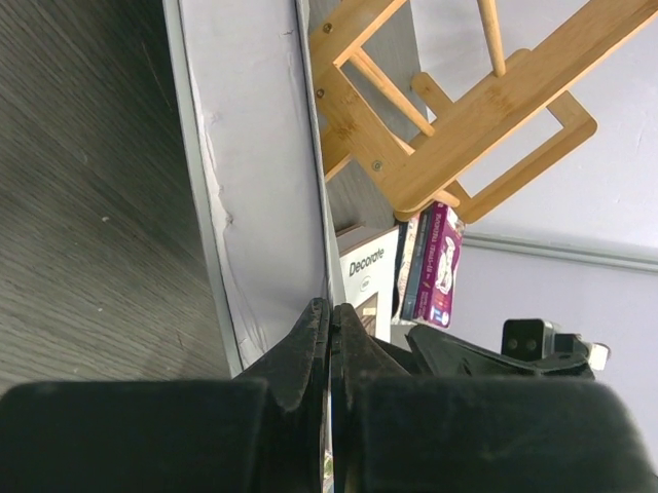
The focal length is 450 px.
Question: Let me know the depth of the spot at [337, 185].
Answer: 46.0 cm

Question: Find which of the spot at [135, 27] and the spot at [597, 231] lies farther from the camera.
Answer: The spot at [597, 231]

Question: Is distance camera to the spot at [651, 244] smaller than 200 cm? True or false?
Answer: True

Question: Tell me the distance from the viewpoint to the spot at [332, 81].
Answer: 31.7 cm

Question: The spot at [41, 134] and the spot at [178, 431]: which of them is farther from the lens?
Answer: The spot at [41, 134]

